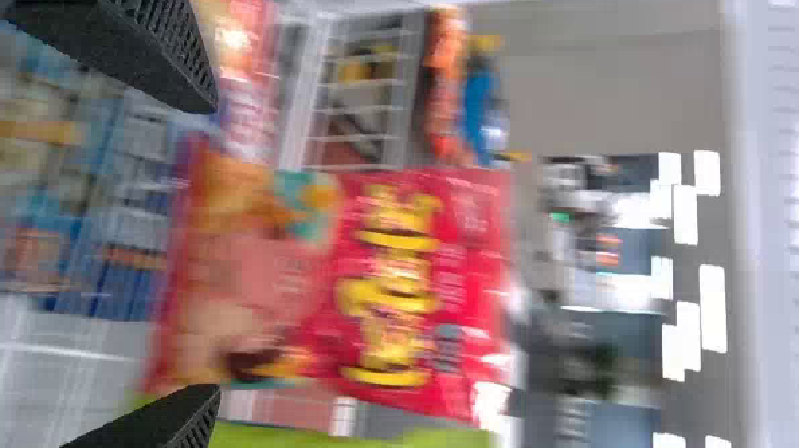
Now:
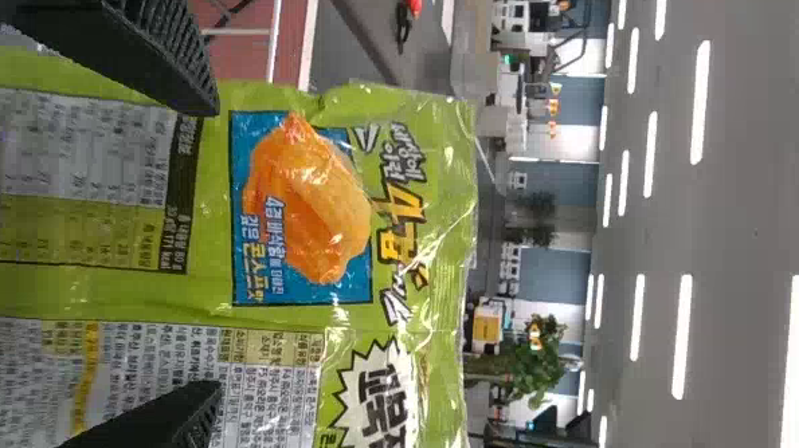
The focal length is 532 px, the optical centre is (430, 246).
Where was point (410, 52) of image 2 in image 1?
hidden
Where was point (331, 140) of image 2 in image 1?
out of view
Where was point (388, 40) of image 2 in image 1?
hidden
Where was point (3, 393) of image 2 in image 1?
out of view
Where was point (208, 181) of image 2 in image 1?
out of view
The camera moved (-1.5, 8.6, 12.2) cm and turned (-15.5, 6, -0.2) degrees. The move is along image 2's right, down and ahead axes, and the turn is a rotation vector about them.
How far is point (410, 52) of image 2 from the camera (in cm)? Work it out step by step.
In image 1: hidden, so can't triangulate
Depth by eye ≈ 151.8 cm
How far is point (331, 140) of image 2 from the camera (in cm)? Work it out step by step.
In image 1: out of view, so can't triangulate
Depth by eye ≈ 19.4 cm
